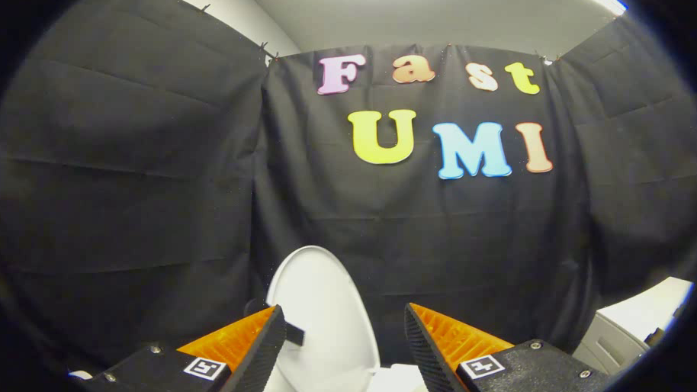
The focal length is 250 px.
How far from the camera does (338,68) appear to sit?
48.56 inches

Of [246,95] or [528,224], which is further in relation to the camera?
[246,95]

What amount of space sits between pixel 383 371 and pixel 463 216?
794mm

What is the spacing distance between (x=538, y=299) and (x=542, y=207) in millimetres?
555

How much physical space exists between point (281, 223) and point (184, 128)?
63.8 cm

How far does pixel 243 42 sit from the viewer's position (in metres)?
1.072

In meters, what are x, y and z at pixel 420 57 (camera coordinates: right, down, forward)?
(0.411, -0.910, 1.183)

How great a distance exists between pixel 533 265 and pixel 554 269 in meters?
0.161

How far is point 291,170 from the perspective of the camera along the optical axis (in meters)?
1.119

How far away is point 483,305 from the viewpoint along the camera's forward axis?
37.91 inches

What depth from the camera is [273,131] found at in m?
1.166

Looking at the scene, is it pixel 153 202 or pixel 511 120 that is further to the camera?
pixel 511 120

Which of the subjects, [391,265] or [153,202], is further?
[391,265]

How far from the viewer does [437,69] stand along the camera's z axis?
1154mm

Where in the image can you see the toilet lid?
(322, 331)

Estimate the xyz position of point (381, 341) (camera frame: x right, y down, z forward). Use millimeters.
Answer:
(163, 803, 1011)

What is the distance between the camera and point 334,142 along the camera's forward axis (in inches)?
44.97

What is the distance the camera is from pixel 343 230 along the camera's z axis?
1.085 meters
